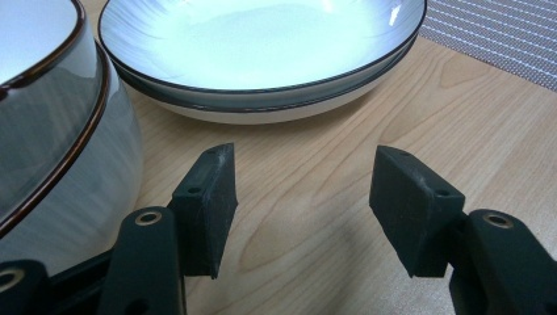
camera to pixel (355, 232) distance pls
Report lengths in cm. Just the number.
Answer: 11.6
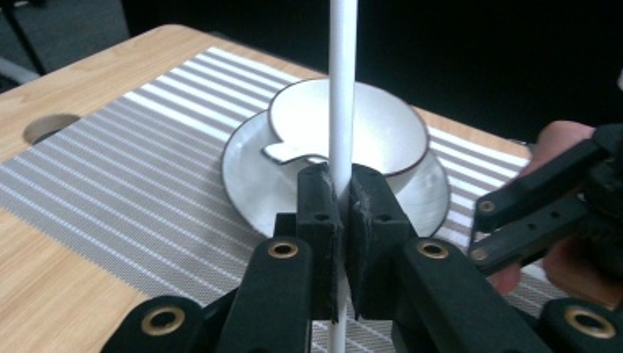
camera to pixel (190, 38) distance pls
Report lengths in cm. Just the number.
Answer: 47.4
